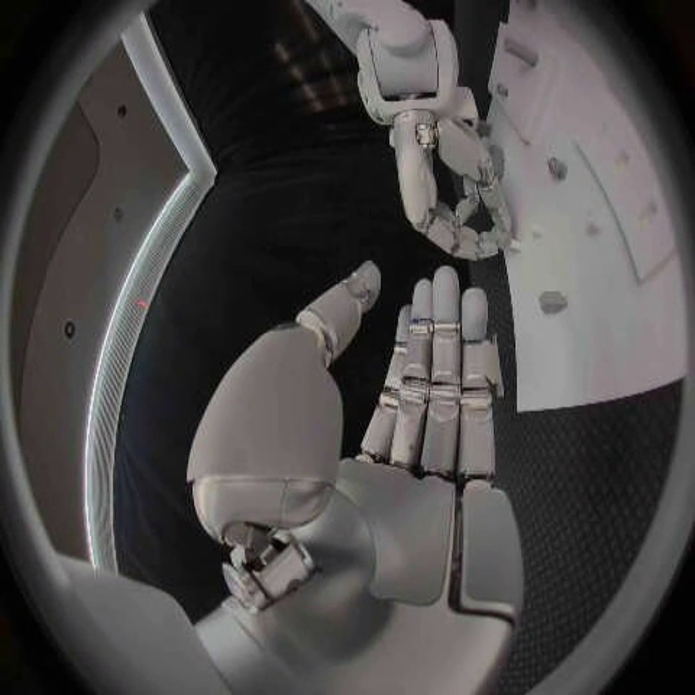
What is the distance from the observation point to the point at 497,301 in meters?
0.240

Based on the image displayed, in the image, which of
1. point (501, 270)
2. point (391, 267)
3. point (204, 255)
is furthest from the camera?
point (204, 255)

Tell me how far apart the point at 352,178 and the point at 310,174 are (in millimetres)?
319

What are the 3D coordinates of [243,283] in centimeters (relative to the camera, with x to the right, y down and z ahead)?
(-55.9, -27.4, 91.8)

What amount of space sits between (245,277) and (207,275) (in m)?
0.344

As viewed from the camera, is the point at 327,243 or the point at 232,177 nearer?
the point at 327,243

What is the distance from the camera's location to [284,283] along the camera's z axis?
869mm

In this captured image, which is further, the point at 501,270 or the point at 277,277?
the point at 277,277

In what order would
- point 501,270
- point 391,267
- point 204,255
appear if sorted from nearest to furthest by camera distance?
1. point 501,270
2. point 391,267
3. point 204,255

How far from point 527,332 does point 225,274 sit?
1.266m

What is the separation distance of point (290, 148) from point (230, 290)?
44.80 inches

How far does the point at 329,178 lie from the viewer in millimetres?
1052

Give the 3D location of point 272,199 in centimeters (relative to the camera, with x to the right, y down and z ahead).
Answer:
(-51.9, -79.6, 110.5)

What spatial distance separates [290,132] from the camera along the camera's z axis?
1.212 meters

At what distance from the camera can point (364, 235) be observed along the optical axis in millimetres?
870

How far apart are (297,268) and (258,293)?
215 millimetres

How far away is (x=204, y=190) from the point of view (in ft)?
4.563

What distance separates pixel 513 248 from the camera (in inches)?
7.01

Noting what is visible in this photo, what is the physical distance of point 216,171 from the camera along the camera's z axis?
1498 millimetres

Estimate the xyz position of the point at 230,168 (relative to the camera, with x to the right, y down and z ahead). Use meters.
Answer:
(-1.216, -1.459, 1.448)

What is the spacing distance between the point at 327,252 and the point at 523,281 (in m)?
0.827

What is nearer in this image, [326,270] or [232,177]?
[326,270]

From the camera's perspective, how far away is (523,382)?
16.4 cm
